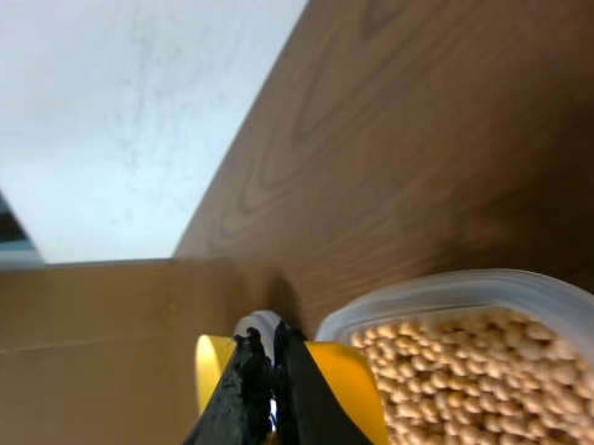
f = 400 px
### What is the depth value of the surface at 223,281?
It's 66.5 cm away.

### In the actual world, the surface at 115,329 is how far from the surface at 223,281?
Roughly 60.5 cm.

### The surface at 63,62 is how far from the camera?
39.0 cm.

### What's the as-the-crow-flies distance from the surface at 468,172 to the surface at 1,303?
About 118.4 cm, straight-line.

